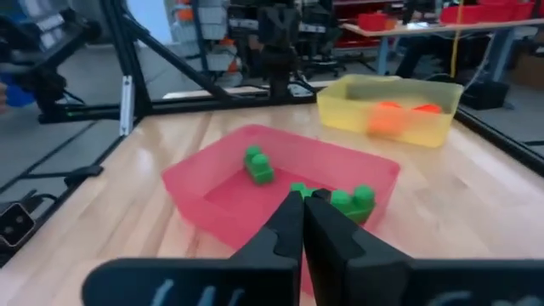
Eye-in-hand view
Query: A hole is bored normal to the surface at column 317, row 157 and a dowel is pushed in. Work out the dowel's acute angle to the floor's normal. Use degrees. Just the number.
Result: 84
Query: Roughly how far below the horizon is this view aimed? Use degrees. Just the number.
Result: 31
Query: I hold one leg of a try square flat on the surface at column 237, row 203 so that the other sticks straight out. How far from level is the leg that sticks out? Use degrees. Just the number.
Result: 90
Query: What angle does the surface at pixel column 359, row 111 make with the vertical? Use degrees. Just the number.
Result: 3
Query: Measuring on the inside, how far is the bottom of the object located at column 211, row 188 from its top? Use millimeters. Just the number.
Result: 64
